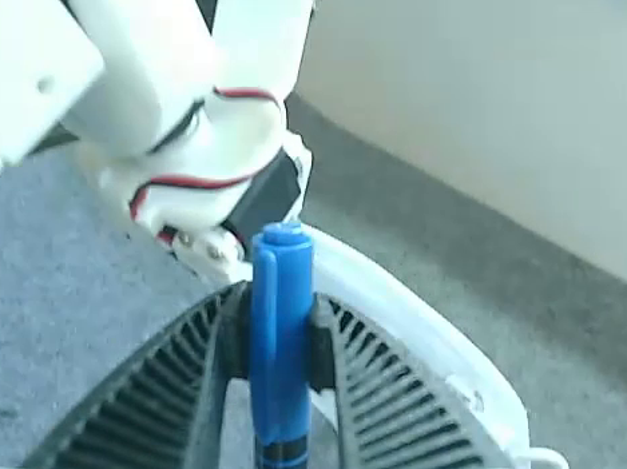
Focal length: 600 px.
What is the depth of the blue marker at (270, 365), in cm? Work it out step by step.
Physical span ≈ 1.2 cm
Endpoints: (250, 365), (308, 366)
Apparent span = √((308 − 250)² + (366 − 365)²) = 58 px
Distance = focal length × physical span / apparent span = 600 × 1.2 / 58 = 12.4 cm
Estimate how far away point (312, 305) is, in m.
0.12
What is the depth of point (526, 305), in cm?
47.1
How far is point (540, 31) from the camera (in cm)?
48.6
